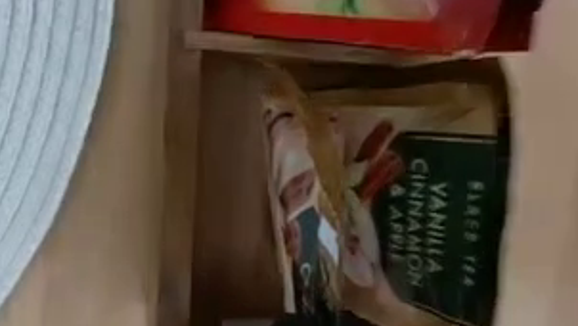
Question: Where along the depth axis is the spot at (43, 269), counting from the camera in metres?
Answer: 0.18

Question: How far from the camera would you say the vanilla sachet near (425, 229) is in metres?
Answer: 0.14

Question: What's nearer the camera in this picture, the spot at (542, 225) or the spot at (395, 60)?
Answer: spot at (395, 60)

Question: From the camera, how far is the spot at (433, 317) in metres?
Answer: 0.14

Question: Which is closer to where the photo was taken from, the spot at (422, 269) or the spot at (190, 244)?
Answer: spot at (422, 269)

